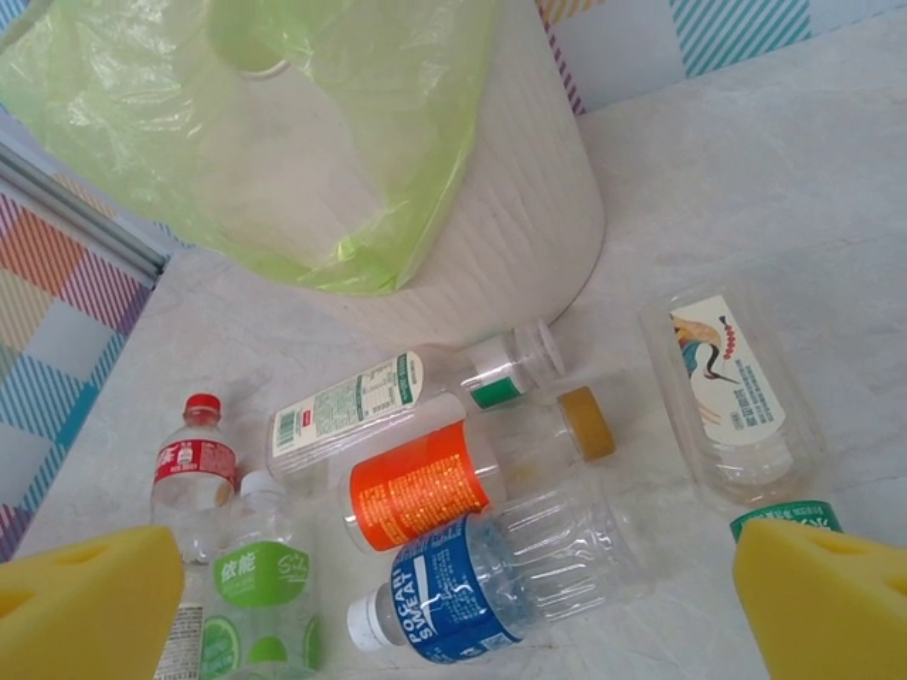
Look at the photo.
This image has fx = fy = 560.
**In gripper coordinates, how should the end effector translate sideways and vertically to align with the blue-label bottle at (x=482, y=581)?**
0.6 in right / 5.7 in down

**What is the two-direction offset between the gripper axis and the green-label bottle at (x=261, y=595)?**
4.5 in left / 8.4 in down

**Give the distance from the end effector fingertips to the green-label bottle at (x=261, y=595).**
11.5 in

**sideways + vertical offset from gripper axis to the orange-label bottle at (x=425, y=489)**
0.5 in left / 5.3 in down

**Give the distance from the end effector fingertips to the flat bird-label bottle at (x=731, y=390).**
7.8 in

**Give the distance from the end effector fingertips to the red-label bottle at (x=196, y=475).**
15.8 in

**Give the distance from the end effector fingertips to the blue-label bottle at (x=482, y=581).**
7.4 in

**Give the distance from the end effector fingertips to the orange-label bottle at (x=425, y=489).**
8.6 in

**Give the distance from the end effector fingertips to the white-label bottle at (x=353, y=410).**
10.6 in

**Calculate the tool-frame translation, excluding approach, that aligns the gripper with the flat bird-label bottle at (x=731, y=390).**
4.9 in right / 2.2 in down

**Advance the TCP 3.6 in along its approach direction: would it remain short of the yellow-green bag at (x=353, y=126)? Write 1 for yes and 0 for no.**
1

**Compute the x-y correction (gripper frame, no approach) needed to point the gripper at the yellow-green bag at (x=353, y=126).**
1.6 in left / 2.0 in up

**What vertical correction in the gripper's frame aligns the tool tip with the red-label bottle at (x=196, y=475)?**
8.4 in down

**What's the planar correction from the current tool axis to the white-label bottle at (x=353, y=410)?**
2.4 in left / 4.9 in down

